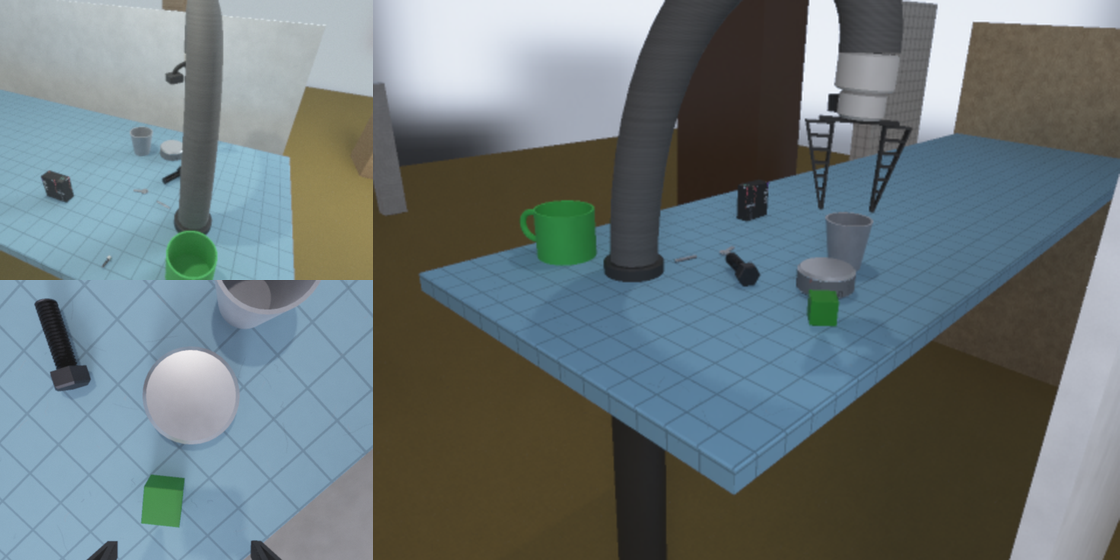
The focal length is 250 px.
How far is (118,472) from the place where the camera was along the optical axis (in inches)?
10.20

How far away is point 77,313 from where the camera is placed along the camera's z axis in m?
0.245

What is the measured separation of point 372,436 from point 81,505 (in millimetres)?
307

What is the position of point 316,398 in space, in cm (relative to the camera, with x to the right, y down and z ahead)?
(12.9, -2.1, 24.4)

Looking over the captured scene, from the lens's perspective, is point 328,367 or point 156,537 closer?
point 328,367

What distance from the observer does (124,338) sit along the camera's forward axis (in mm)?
246

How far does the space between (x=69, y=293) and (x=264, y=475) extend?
26.3cm

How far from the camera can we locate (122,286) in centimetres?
24.1

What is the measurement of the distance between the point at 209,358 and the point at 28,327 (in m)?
0.184

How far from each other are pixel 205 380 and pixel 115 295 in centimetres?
12.5

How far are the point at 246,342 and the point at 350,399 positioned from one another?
117 mm

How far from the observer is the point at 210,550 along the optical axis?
264 mm

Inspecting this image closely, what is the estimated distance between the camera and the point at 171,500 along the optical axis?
223 millimetres

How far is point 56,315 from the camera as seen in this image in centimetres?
22.8

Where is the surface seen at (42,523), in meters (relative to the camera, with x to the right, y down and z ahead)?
(-0.154, 0.110, 0.268)

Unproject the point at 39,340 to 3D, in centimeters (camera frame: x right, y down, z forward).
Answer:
(-14.5, -7.8, 24.9)

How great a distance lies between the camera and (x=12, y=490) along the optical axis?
26.5 cm

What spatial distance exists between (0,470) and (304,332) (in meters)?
0.338

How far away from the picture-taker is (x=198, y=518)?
0.261m
